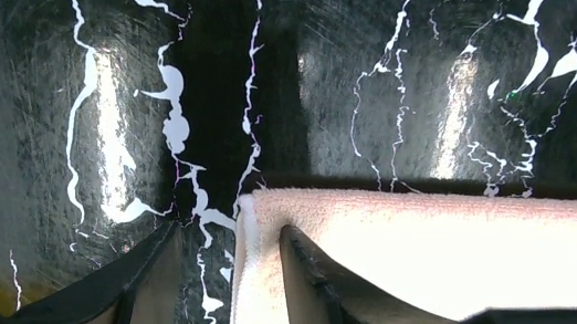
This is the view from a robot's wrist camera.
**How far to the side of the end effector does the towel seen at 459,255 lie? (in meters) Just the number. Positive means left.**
-0.083

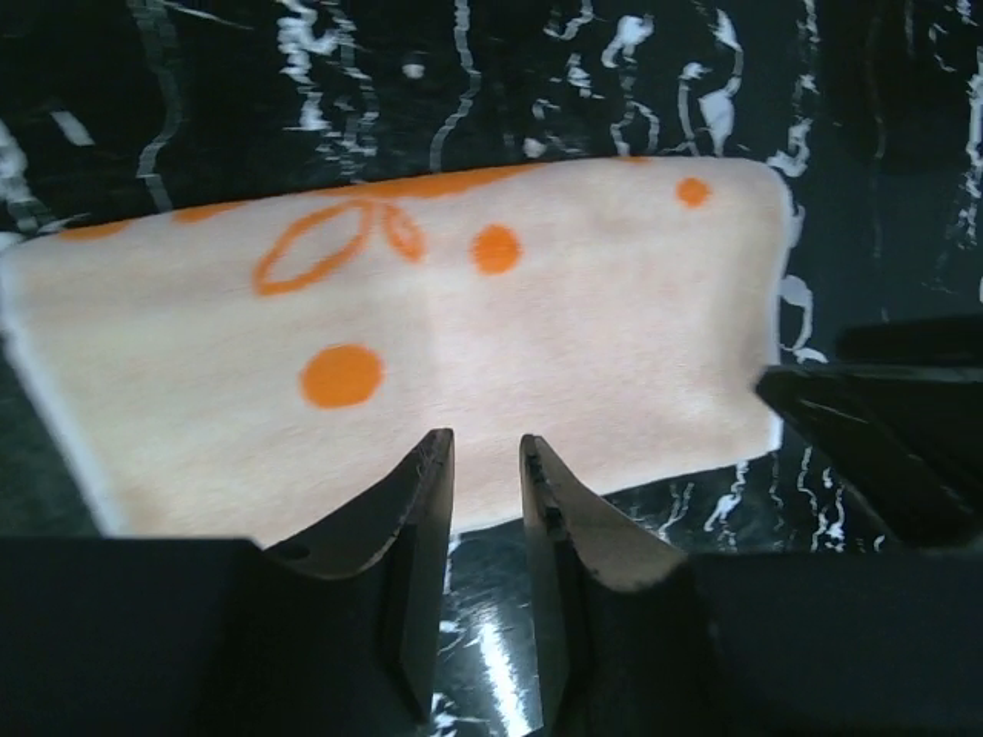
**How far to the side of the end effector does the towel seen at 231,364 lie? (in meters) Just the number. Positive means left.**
0.084

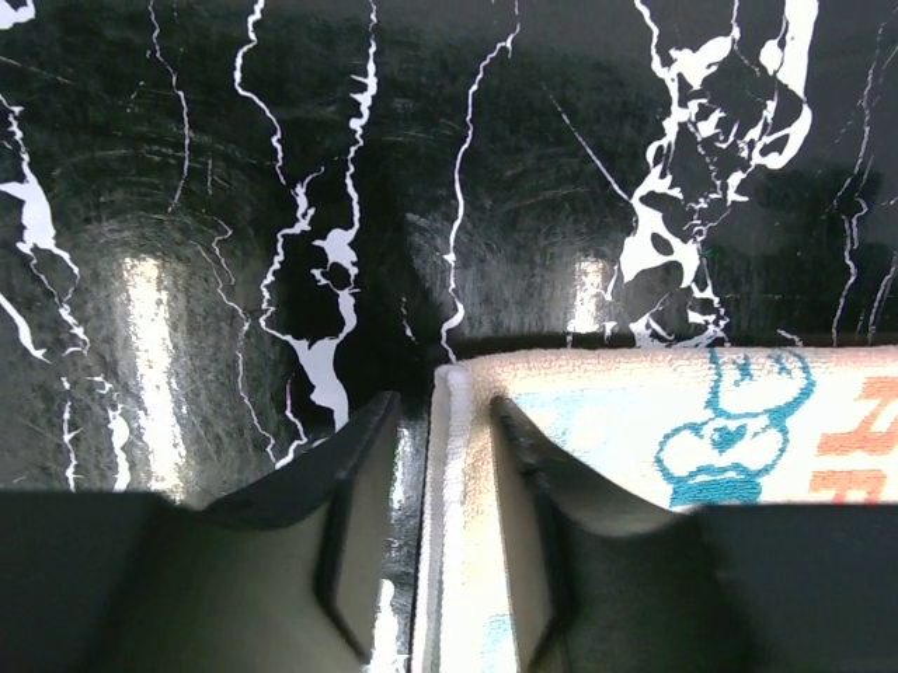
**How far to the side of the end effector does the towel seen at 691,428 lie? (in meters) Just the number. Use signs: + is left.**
-0.078

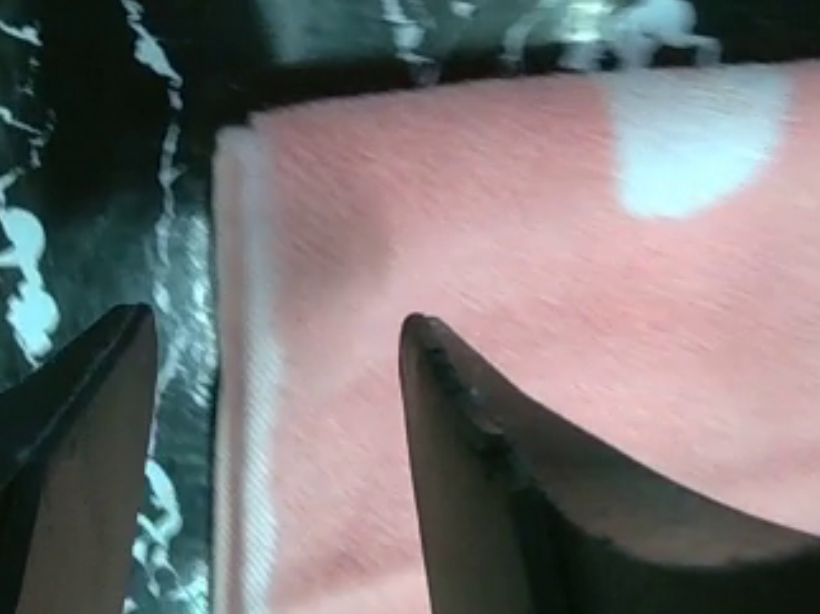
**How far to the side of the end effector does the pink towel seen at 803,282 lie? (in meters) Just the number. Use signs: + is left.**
-0.104

